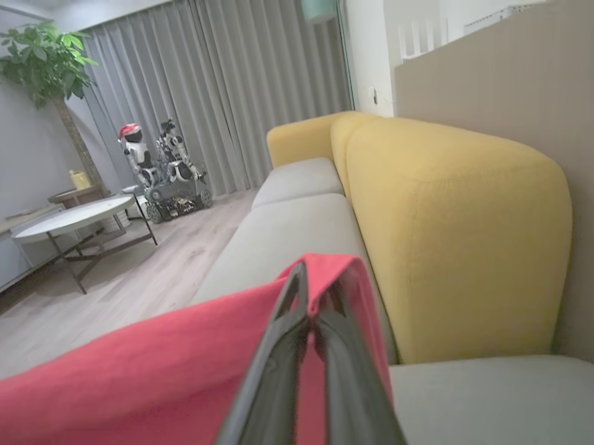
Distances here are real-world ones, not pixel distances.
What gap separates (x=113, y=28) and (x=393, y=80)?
130.30 inches

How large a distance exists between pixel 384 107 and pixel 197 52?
2.472 meters

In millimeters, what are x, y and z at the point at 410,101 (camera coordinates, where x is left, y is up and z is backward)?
(-523, 558, -1427)

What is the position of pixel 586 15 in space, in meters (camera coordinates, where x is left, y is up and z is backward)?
(-0.425, 0.307, -0.432)

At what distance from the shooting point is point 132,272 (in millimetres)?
2164

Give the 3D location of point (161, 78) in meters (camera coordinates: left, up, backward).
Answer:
(1.497, 1.598, -3.548)

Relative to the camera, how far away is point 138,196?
3.468 metres

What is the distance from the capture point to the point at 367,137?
1.094 metres

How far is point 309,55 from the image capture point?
3386 millimetres

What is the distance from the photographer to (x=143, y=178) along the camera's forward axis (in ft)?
11.576

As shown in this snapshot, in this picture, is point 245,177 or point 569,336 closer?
point 569,336

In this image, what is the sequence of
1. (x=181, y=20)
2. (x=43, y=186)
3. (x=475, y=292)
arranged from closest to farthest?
(x=475, y=292), (x=43, y=186), (x=181, y=20)

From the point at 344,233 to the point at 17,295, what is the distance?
261.6 centimetres

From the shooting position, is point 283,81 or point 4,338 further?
point 283,81

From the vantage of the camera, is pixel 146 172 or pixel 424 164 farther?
pixel 146 172

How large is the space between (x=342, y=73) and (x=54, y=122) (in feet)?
9.785

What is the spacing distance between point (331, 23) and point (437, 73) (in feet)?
8.870

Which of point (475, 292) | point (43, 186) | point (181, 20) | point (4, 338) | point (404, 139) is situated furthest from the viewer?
point (181, 20)

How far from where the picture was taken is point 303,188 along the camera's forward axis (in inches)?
73.95

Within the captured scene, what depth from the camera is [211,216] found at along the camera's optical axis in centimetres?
307.0

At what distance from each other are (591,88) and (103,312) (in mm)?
2111

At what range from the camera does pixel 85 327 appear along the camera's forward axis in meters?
1.593

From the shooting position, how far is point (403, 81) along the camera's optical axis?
148.2 cm
